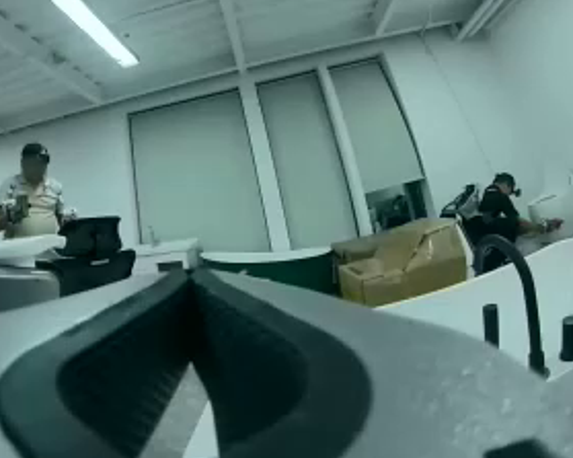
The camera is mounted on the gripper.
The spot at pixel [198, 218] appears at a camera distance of 368.6 cm.
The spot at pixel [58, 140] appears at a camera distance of 342.3 cm.
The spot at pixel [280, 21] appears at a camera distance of 285.1 cm.
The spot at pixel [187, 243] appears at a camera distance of 339.2 cm.
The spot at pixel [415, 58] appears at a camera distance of 356.4 cm.
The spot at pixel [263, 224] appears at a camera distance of 372.1 cm.
